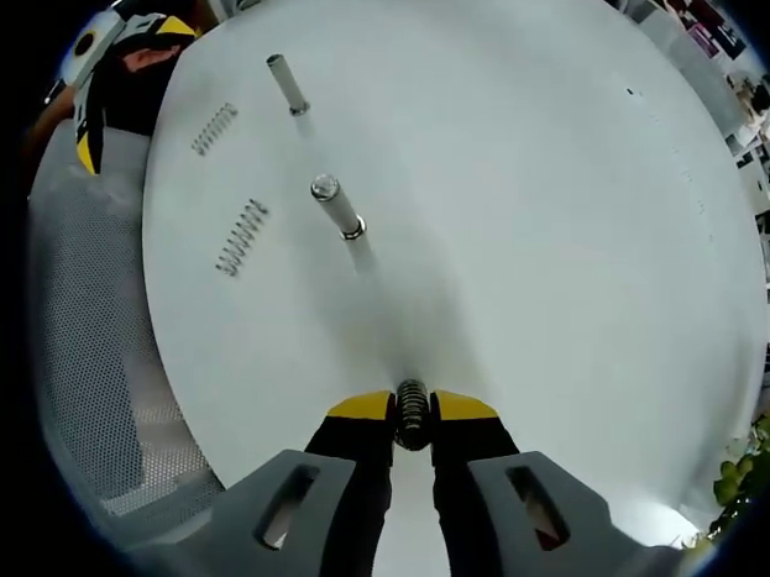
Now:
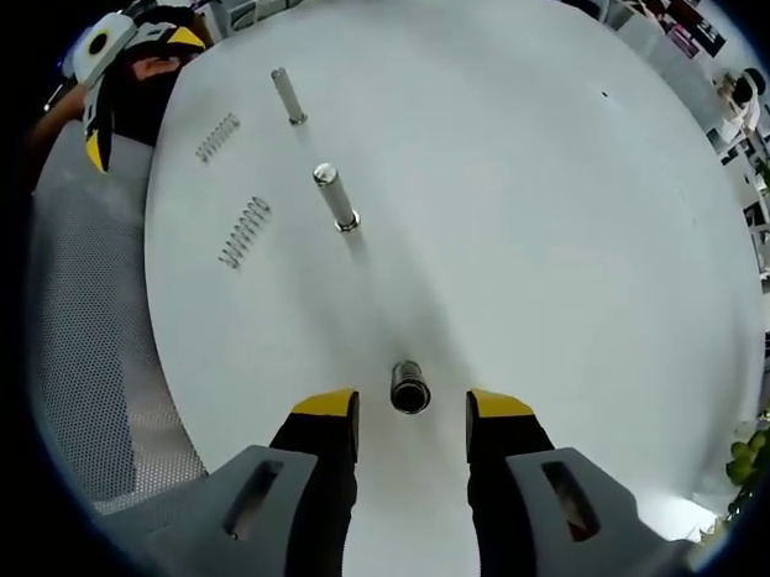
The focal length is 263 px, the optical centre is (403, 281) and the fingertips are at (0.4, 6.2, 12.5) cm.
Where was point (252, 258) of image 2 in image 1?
[251, 264]
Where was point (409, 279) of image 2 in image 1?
[419, 283]
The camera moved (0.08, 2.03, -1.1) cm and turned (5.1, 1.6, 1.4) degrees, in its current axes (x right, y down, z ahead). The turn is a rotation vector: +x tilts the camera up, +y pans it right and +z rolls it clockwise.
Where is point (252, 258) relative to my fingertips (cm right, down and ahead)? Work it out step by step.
Same point in image 1: (251, 264)
Lens distortion: large, but it has little effect on this depth
Without the rotation = (251, 264) rotated by (-5.1, -1.6, -1.4) degrees = (241, 291)
Parallax in y = 291 - 258 = 33 px
Pixels from centre = 291 - 281 = 10 px
Depth = (focal length · move down - pixels from centre · move ahead) / parallax = (263 · 2.03 - 10 · (-1.1)) / 33 = (533.89 - (-11)) / 33 = 544.89 / 33 = 16.5 cm
Right of the camera ≈ -10.8 cm
Down from the camera ≈ -1.6 cm
From the fingertips = (right, down, depth) - fingertips = (-10.8, -1.6, 16.5) - (0.4, 6.2, 12.5) = (-11.2, -7.8, 4.0) cm
Between the fingers? no
